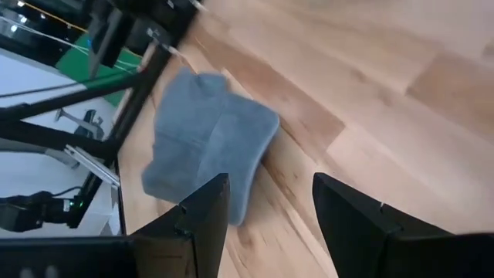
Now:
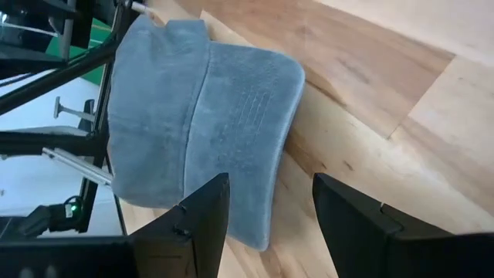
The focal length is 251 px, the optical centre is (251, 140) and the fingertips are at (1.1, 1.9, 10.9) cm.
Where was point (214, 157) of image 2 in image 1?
[220, 161]
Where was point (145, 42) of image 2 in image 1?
[187, 86]
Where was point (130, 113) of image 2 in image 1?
[171, 127]
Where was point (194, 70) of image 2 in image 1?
[215, 108]
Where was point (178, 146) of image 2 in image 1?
[199, 152]
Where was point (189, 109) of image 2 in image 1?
[208, 131]
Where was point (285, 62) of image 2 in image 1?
[270, 112]
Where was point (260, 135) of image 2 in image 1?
[249, 151]
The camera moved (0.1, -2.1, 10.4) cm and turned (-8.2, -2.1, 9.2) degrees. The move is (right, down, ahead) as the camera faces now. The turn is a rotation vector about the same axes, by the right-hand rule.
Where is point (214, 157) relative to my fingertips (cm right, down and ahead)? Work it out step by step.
In image 1: (220, 161)
Lens distortion: small
Without the rotation = (220, 161) rotated by (8.2, 2.1, -9.2) degrees = (230, 129)
Parallax in y = 129 - 157 = -28 px
Pixels from centre = 129 - 140 = -11 px
Depth = (focal length * move down - pixels from centre * move ahead) / parallax = (251 * (-2.1) - (-11) * 10.4) / (-28) = (-527.1 - (-114.4)) / (-28) = -412.7 / (-28) = 14.7 cm
Right of the camera = (x - centre x) * depth / focal length = (214 - 251) * 14.7 / 251 = -2.2 cm
Down from the camera = (y - centre y) * depth / focal length = (157 - 140) * 14.7 / 251 = 1.0 cm
Offset = (right, down, depth) - fingertips = (-2.2, 1.0, 14.7) - (1.1, 1.9, 10.9) = (-3.3, -0.9, 3.8) cm
Between the fingers? no
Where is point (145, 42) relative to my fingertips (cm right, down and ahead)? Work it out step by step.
In image 1: (187, 86)
Lens distortion: small
Without the rotation = (187, 86) rotated by (8.2, 2.1, -9.2) degrees = (183, 59)
Parallax in x = 183 - 145 = 38 px
Pixels from centre = 183 - 251 = -68 px
Depth = (focal length * move right - pixels from centre * move ahead) / parallax = (251 * 0.1 - (-68) * 10.4) / 38 = (25.1 - (-707.2)) / 38 = 732.3 / 38 = 19.3 cm
Right of the camera ~ -8.3 cm
Down from the camera ~ -7.6 cm
Offset = (right, down, depth) - fingertips = (-8.3, -7.6, 19.3) - (1.1, 1.9, 10.9) = (-9.4, -9.5, 8.4) cm
Between the fingers? no
